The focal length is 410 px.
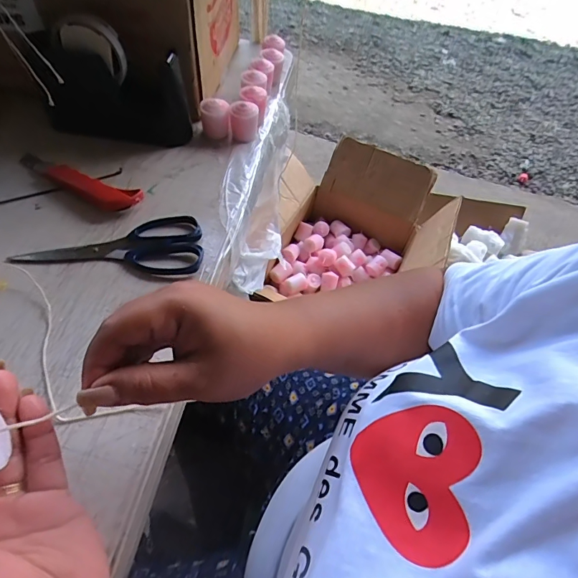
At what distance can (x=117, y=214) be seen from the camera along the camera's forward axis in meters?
0.452

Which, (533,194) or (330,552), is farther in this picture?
(533,194)

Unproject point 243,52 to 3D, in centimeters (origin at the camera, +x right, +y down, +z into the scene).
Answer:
(-8.3, -43.1, 74.6)

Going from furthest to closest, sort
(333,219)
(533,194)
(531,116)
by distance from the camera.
(531,116) > (533,194) > (333,219)

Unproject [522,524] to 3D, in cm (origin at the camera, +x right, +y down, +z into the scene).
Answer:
(9.2, 9.3, 16.1)

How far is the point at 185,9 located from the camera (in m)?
0.465

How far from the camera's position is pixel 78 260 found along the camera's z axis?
0.410 m

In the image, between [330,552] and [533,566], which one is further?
[330,552]

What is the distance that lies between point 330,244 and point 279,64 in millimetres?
471

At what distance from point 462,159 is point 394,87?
25.73 inches

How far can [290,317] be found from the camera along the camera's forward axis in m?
0.248

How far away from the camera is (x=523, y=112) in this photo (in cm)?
224.1

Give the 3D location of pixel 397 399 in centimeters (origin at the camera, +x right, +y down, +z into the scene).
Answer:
(6.1, 6.2, 23.0)

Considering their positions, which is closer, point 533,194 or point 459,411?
point 459,411

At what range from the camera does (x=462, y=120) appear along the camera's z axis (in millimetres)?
2168

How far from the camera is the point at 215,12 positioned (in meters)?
0.551

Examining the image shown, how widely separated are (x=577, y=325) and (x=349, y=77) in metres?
2.468

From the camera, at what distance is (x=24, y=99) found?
556mm

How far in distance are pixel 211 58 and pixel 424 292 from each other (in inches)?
18.21

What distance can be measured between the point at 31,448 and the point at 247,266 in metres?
0.347

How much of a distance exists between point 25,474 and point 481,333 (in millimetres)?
258

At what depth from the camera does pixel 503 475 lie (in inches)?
6.99

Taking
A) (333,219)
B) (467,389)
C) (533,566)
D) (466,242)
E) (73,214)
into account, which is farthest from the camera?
(466,242)
